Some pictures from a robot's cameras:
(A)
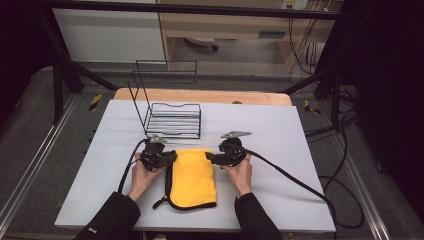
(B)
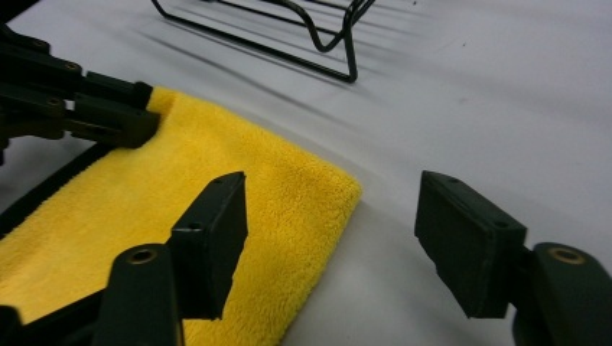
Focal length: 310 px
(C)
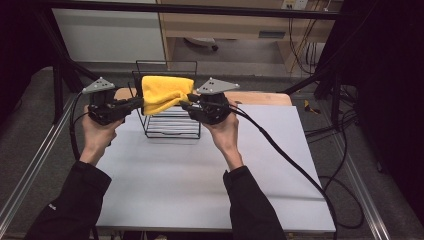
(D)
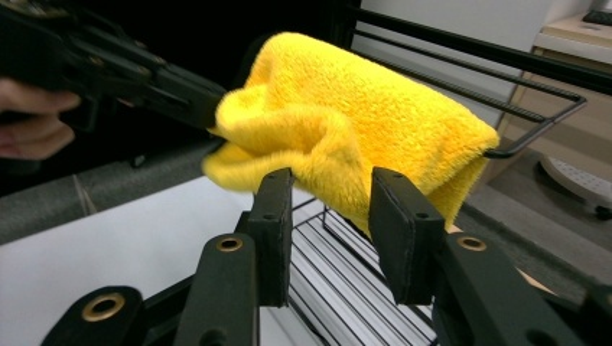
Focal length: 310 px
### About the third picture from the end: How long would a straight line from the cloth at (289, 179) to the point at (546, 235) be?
~10.3 centimetres.

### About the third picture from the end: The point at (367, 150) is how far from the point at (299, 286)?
~7.2 centimetres.

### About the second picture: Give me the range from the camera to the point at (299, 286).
~12.2 centimetres.

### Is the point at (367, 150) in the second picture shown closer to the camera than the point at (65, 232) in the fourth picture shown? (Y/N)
Y.

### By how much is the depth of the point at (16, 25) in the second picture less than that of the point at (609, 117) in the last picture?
67.5 centimetres.

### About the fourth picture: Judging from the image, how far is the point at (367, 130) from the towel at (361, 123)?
~0.4 centimetres.

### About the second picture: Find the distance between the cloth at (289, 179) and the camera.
~14.1 centimetres.

